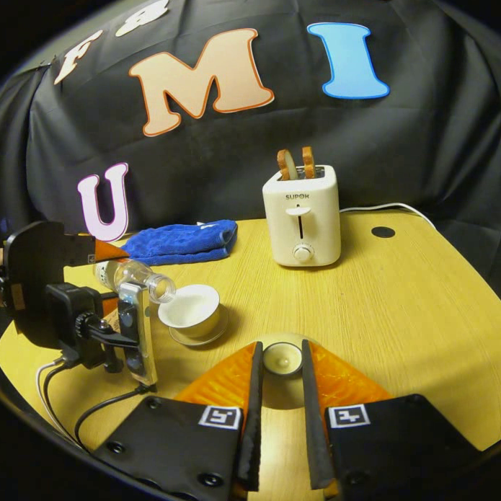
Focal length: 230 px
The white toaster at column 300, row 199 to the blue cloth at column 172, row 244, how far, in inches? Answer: 14.1 in
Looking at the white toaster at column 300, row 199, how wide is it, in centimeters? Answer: 11.7 cm
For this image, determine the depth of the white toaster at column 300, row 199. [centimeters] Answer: 34.1 cm
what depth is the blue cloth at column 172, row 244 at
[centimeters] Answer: 52.4 cm
